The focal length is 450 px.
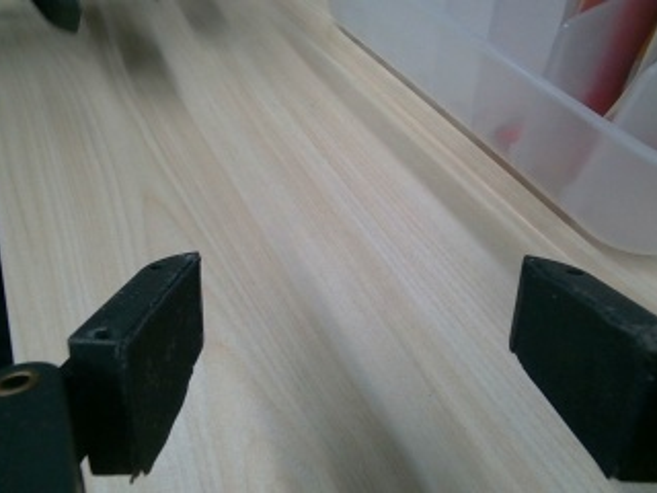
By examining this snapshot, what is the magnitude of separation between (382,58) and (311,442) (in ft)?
0.593

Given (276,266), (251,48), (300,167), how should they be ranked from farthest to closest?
(251,48), (300,167), (276,266)

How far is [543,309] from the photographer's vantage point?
0.088 metres

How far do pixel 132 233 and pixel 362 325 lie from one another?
11.0cm

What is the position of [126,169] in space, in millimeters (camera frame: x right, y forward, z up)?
(-100, 217, 38)

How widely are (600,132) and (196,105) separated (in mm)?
189

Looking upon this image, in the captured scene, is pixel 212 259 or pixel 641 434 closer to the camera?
pixel 641 434

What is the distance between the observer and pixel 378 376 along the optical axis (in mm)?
145

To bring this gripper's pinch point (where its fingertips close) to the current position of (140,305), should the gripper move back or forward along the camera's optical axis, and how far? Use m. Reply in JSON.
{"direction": "back", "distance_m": 0.039}

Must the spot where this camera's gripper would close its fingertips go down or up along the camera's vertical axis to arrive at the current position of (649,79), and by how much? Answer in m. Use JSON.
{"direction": "up", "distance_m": 0.049}

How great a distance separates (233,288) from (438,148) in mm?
105

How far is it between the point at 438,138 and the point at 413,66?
0.034 m

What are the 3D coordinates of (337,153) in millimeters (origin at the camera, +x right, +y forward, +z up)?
(4, 202, 42)

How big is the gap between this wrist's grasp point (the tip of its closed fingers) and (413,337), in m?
0.050

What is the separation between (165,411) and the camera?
77 mm

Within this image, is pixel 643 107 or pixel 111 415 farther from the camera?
pixel 643 107

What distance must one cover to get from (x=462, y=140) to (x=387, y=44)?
0.196ft

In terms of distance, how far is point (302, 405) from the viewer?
5.61 inches

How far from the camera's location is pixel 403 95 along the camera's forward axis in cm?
21.7

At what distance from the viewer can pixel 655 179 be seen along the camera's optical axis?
11.8 cm

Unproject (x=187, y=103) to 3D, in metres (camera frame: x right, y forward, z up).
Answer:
(-0.076, 0.239, 0.077)

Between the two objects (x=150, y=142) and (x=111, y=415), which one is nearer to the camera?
(x=111, y=415)

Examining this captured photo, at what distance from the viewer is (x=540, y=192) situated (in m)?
0.175

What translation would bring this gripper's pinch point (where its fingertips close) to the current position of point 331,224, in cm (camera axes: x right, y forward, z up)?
(-0.4, 6.8, 1.5)

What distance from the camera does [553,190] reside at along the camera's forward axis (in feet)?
0.521

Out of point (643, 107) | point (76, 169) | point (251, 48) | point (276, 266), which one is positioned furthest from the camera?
point (251, 48)

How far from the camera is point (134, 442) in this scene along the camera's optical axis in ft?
0.216
